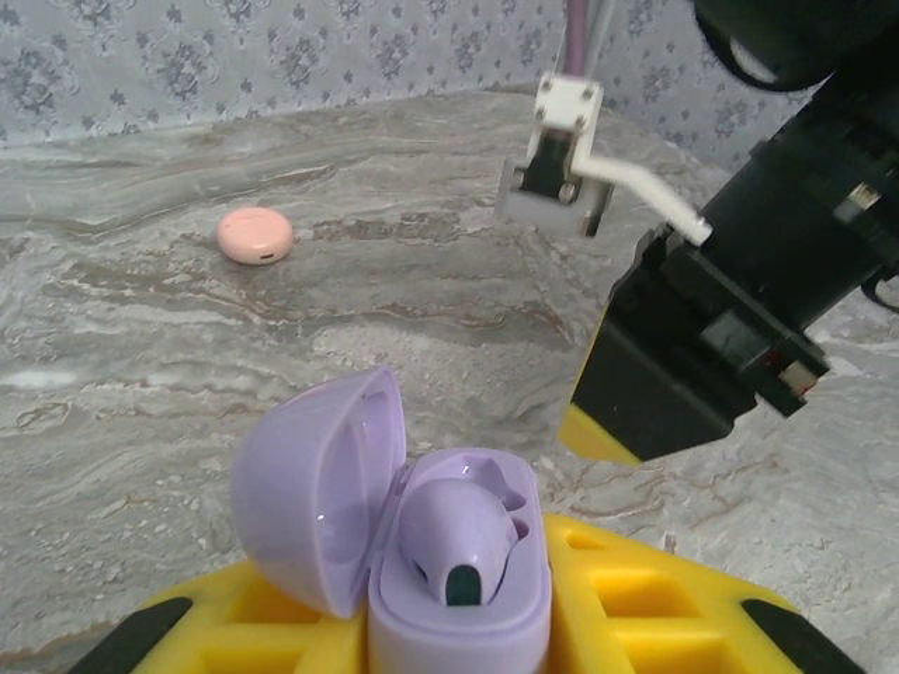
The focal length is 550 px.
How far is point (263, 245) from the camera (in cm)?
35.7
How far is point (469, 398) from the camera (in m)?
0.317
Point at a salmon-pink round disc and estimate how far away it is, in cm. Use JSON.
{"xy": [254, 235], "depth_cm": 36.0}
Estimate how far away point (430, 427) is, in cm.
29.7
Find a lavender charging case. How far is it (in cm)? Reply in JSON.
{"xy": [323, 480], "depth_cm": 5.5}
